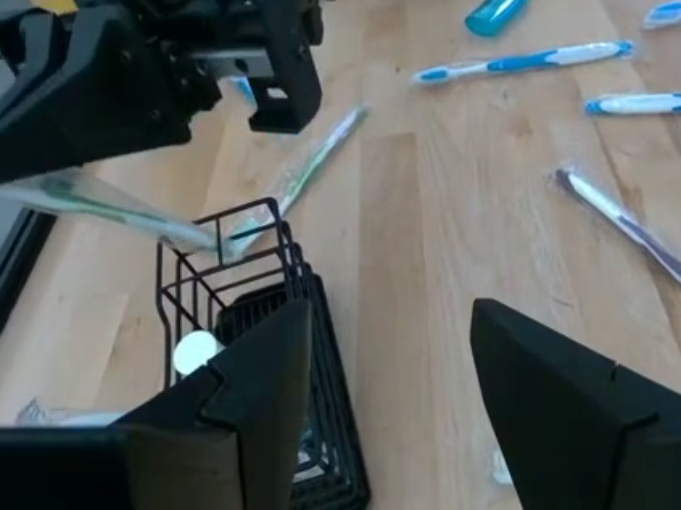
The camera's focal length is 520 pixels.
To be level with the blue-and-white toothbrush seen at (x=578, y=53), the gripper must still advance 37.9 centimetres.
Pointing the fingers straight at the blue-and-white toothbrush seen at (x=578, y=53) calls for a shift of 19.6 centimetres to the right and 4.2 centimetres up.
